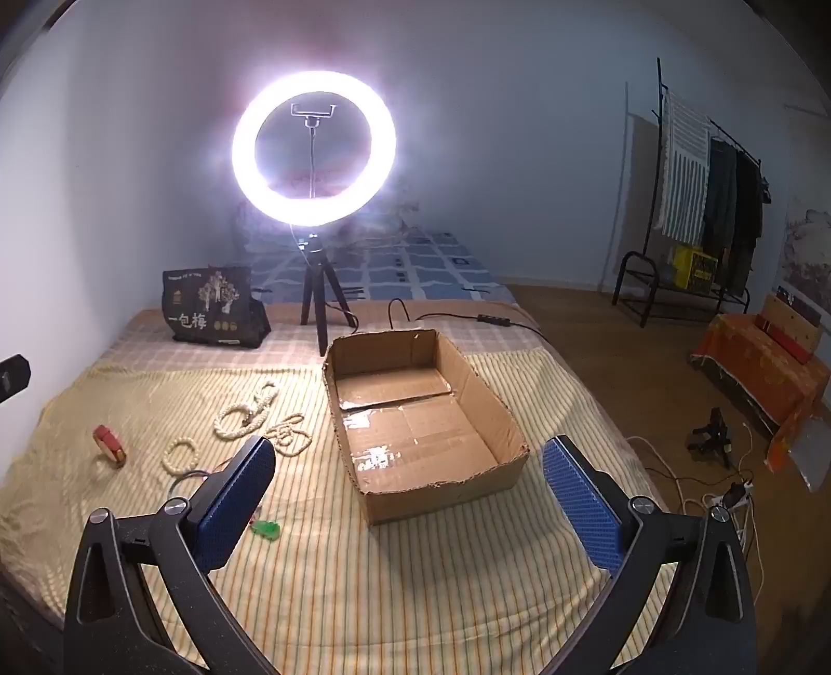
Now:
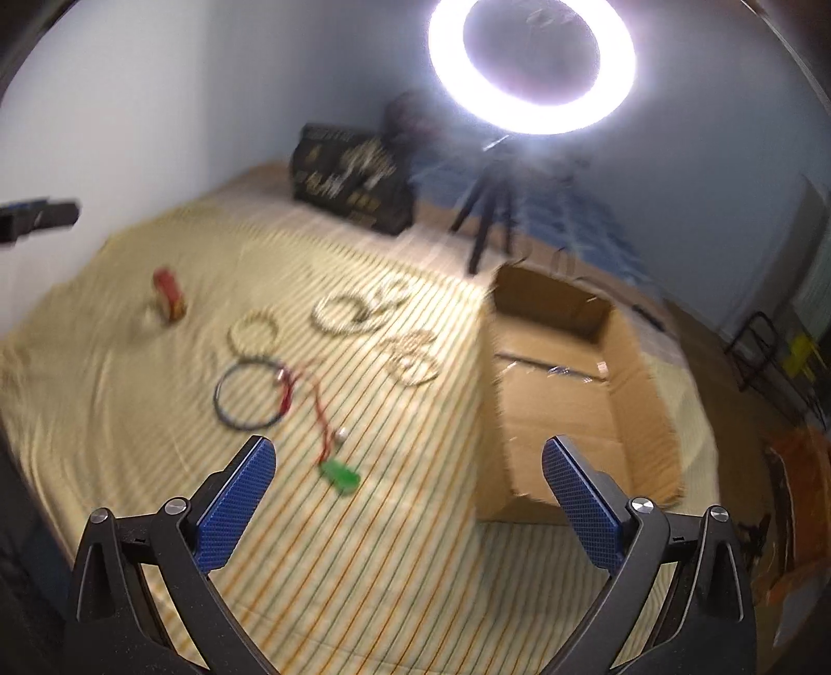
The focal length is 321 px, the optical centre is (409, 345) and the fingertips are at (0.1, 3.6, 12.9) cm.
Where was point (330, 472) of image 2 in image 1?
[259, 529]
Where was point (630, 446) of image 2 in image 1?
[484, 433]
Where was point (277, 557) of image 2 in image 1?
[245, 595]
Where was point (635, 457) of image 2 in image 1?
[491, 439]
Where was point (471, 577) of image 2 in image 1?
[380, 567]
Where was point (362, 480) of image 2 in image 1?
[281, 527]
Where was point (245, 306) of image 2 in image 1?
[166, 438]
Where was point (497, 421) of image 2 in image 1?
[351, 460]
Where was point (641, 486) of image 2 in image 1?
[502, 459]
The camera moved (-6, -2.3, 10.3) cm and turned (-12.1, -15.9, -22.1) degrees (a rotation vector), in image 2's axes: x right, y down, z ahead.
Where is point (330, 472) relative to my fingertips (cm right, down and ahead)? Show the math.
In image 1: (259, 529)
Lens distortion: too large to triangulate
Depth ≈ 21.0 cm
Right of the camera ≈ -5.6 cm
Down from the camera ≈ 9.0 cm
Offset = (right, down, depth) − fingertips = (-5.6, 9.0, 21.0) − (0.1, 3.6, 12.9) = (-5.7, 5.4, 8.1) cm
Between the fingers? no
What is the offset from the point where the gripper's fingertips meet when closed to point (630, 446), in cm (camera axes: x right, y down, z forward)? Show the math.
In image 1: (484, 433)
Lens distortion: too large to triangulate
Depth ≈ 24.5 cm
Right of the camera ≈ 21.5 cm
Down from the camera ≈ 9.9 cm
Offset = (right, down, depth) − fingertips = (21.5, 9.9, 24.5) − (0.1, 3.6, 12.9) = (21.4, 6.3, 11.6) cm
Between the fingers? no
